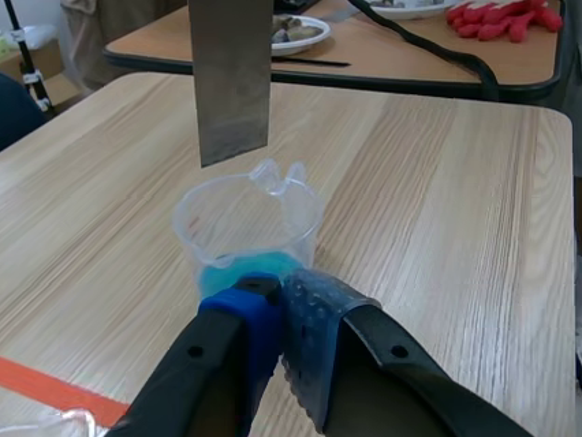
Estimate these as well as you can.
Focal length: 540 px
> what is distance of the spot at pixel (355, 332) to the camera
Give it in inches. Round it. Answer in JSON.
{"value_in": 4}
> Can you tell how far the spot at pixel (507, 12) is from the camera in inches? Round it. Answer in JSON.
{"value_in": 34}
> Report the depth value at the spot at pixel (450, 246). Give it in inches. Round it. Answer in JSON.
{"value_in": 17}
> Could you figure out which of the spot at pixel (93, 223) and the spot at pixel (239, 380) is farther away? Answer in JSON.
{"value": "spot at pixel (93, 223)"}
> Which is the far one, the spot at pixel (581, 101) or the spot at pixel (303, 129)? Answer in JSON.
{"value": "spot at pixel (581, 101)"}
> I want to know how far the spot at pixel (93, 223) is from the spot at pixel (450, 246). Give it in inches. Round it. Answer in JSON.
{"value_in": 12}
